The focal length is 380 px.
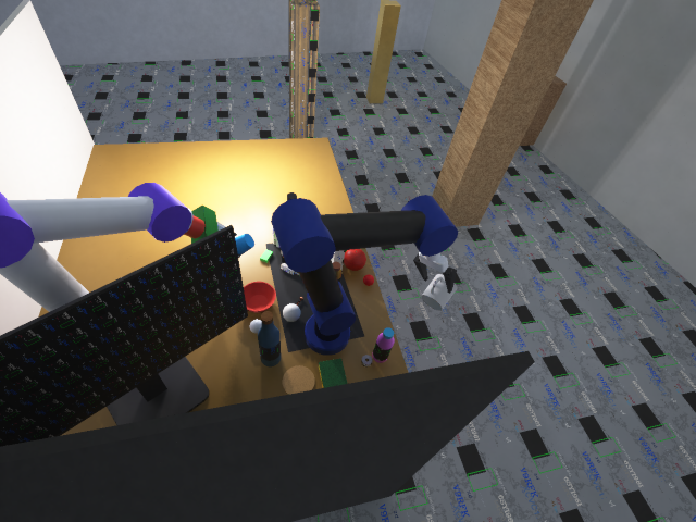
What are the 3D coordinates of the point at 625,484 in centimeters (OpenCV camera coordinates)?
(120.6, 97.0, 166.4)

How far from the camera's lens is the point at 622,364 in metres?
2.06

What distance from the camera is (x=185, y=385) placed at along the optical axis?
1056 mm

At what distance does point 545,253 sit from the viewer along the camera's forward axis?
100.26 inches

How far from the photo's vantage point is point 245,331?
3.917 feet

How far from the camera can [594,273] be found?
2478 mm

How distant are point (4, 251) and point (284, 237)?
18.47 inches

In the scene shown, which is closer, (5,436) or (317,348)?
(5,436)

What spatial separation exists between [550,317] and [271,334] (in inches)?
71.96

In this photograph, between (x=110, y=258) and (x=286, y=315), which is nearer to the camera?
(x=286, y=315)

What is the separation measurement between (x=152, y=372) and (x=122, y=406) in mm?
173

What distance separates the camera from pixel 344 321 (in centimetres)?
106.2

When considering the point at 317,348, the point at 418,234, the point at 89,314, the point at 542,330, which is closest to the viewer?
the point at 89,314

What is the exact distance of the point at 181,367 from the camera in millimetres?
1088

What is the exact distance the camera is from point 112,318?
29.02 inches

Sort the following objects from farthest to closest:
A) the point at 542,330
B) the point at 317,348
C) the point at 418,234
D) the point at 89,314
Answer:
the point at 542,330, the point at 317,348, the point at 418,234, the point at 89,314

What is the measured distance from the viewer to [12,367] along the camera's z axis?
25.56 inches

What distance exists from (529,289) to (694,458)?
3.446 ft

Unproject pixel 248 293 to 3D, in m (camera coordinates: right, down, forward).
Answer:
(-0.329, 0.106, 1.267)

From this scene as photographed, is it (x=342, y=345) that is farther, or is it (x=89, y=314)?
(x=342, y=345)

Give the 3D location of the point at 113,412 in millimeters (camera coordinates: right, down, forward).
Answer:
(-606, 392, 991)

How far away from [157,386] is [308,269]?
0.55 meters

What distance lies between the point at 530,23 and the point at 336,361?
1.64m
